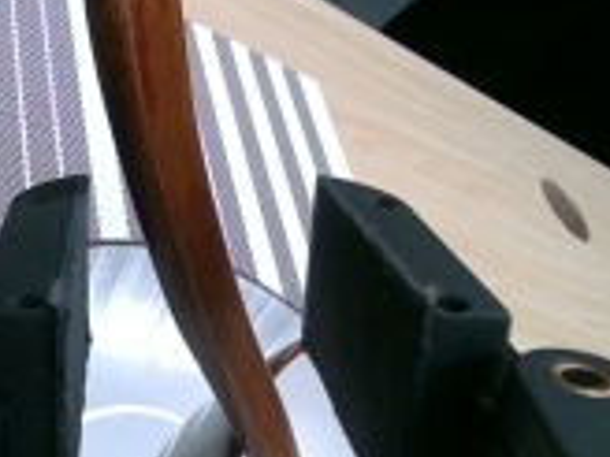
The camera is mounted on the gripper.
<question>Not the pixel distance, the real one: how far is pixel <143, 161> from pixel <351, 343>, in mm?</question>
<answer>33</answer>
<question>Is the distance from the camera to pixel <541, 87> smaller than the distance from the camera to pixel <39, 321>? Answer yes or no.</question>
<answer>no</answer>
<question>I want to know how far pixel <143, 161> is from the camera. I need it in mm.</question>
<answer>79</answer>
